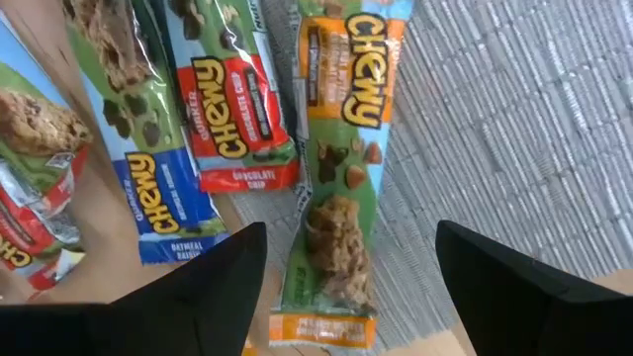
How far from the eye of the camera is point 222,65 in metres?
0.11

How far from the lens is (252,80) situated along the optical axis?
0.11 m

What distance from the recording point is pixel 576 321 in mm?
53

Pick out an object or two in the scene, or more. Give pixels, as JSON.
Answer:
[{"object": "orange-ended Chewy bar", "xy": [340, 168]}]

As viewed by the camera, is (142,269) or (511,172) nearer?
(511,172)

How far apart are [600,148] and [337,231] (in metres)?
0.10

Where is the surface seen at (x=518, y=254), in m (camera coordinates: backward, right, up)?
(-0.077, 0.047, -0.019)

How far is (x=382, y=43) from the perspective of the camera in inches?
3.82

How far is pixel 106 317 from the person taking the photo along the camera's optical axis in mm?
38

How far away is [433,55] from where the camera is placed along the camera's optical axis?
4.38 inches

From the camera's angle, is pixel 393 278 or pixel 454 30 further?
pixel 393 278

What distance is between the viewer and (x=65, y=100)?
0.13 meters

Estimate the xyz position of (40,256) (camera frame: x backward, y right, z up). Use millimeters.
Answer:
(-139, -125, -35)

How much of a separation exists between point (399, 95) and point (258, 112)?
0.168 ft

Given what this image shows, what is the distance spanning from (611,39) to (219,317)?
0.14 metres

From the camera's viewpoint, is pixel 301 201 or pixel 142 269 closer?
pixel 301 201

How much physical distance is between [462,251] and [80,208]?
0.16 m

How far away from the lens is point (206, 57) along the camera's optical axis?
10.6 centimetres
